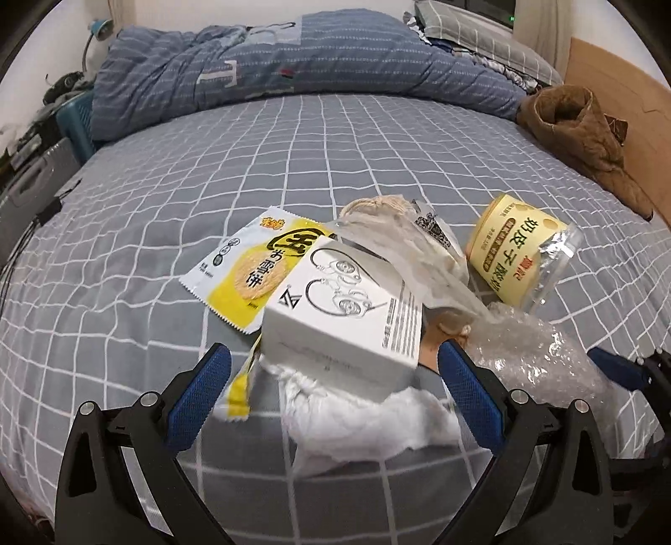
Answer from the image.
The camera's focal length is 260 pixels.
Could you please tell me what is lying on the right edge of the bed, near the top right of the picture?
A bundled brown garment
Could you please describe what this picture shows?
A black gripper with blue pads reaches towards a pile of packets, a printed box, a labelled tub, plastic wrapping and crumpled tissue on a bed with a grey checked sheet.
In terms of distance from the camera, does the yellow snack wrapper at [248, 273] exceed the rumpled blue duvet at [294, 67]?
No.
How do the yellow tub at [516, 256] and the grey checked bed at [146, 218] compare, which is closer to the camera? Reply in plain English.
The nearer one is the yellow tub.
